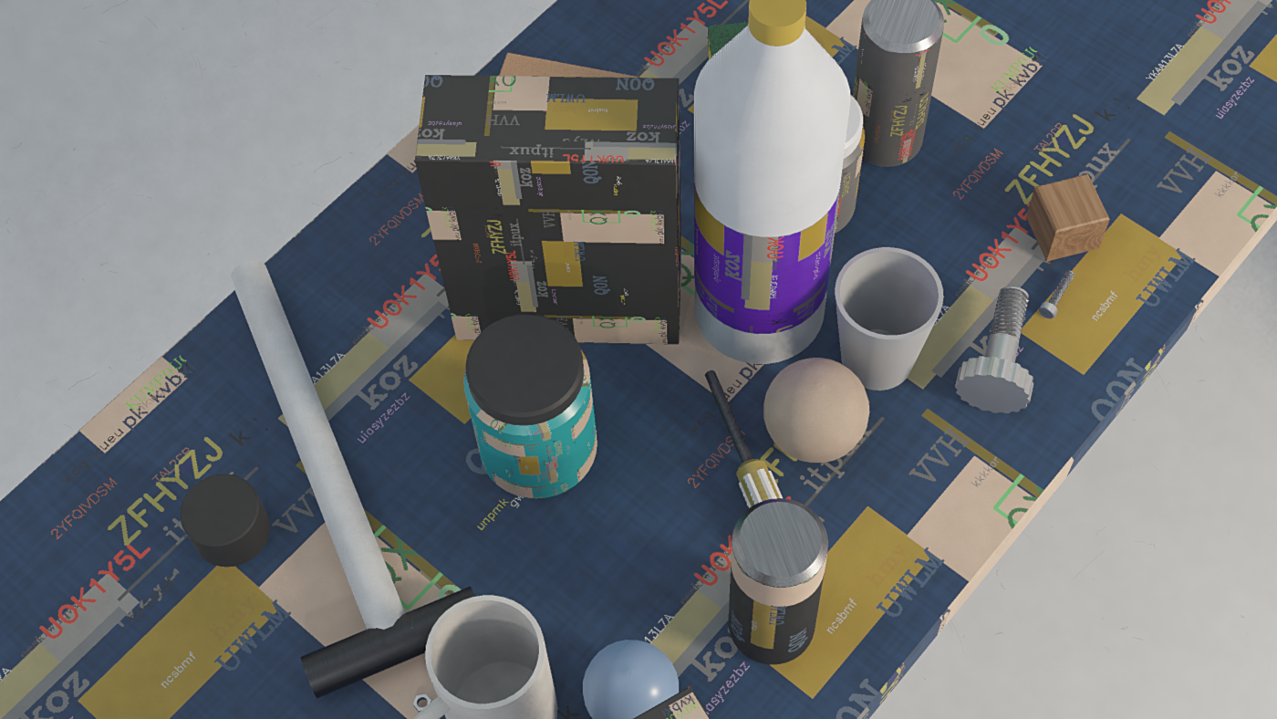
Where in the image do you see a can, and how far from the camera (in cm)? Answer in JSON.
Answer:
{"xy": [897, 77], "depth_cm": 117.1}

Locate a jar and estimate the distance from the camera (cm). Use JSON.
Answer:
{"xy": [531, 405], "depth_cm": 104.9}

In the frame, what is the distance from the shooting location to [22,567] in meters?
1.134

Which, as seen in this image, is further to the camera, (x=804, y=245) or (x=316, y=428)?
(x=316, y=428)

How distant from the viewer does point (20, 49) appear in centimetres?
217.8

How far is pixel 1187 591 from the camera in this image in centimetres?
179.8

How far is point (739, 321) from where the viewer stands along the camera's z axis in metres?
1.147

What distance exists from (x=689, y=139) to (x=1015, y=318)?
27.3 centimetres

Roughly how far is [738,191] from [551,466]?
213mm

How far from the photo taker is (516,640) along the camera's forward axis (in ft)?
3.444

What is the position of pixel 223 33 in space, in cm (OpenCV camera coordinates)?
(-50.5, -39.7, 218.1)

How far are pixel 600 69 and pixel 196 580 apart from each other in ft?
1.543

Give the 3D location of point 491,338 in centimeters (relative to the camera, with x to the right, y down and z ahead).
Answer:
(-8.8, -1.3, 107.2)

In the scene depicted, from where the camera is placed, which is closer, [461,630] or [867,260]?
[461,630]

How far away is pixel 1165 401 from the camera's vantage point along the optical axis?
1902 mm

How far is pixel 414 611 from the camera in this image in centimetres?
108.7

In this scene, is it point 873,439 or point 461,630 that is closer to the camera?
point 461,630

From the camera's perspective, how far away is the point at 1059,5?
133.1 centimetres

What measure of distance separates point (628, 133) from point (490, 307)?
7.51 inches
